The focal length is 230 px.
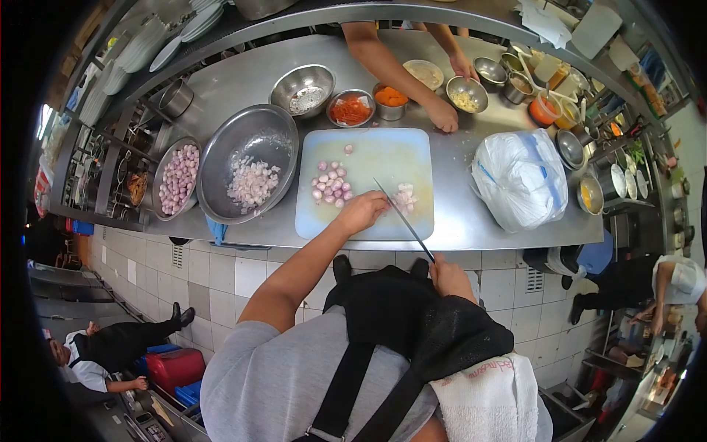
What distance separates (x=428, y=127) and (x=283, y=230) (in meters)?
0.56

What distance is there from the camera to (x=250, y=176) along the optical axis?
0.65 m

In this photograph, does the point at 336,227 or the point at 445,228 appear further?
the point at 445,228

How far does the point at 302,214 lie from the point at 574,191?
38.11 inches

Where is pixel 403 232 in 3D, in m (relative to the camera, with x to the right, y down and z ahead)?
(0.079, 0.041, 0.604)

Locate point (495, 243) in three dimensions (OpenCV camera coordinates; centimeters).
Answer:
(37.5, 8.2, 63.1)

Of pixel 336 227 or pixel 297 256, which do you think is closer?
pixel 297 256

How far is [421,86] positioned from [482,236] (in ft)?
1.58

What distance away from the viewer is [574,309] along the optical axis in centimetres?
131.7

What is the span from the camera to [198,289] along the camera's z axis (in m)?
1.43

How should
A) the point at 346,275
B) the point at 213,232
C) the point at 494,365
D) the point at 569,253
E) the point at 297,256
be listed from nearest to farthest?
the point at 494,365 < the point at 297,256 < the point at 213,232 < the point at 569,253 < the point at 346,275

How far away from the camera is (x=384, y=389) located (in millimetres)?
162

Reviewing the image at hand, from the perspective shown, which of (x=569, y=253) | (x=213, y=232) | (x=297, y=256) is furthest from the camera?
(x=569, y=253)

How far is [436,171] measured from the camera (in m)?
0.68

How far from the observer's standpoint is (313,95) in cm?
69.2

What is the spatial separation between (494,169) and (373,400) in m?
0.57

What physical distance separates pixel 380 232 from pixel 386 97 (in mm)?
415

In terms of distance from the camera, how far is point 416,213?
0.60 m

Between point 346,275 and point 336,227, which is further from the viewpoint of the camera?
point 346,275

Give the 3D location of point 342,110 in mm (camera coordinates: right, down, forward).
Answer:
(-102, -347, 676)

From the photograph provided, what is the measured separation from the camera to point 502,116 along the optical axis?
705mm

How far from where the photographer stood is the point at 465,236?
0.65m

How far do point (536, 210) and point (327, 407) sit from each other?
0.58m
